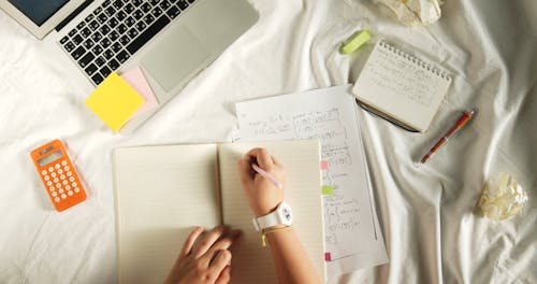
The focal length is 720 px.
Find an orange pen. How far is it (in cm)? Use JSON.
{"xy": [448, 136], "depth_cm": 125.4}
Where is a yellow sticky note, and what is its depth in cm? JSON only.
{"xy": [114, 101], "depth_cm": 123.0}
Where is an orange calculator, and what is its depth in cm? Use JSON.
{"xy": [58, 175], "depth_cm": 123.0}
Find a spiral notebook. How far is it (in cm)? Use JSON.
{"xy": [401, 87], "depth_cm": 127.1}
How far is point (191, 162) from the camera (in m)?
1.24
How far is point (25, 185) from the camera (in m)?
1.24
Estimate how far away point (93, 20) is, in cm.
122.5
